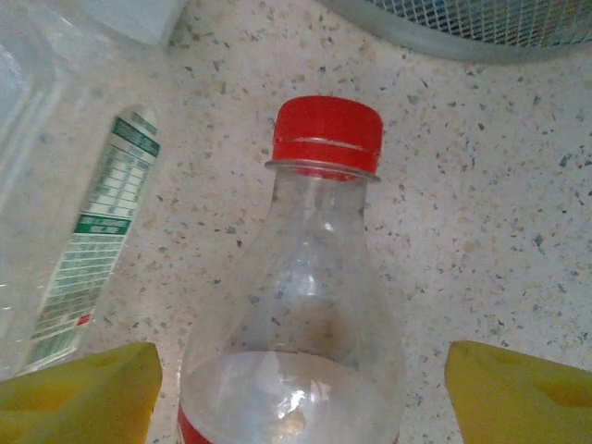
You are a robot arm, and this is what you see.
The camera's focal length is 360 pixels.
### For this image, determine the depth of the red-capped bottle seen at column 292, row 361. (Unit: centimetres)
10 centimetres

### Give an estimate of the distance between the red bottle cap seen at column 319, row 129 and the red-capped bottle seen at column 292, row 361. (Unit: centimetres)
6 centimetres

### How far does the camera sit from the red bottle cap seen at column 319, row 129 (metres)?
0.10 metres

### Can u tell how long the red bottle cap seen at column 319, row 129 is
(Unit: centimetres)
3 centimetres

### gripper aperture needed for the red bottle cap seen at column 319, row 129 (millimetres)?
17 millimetres

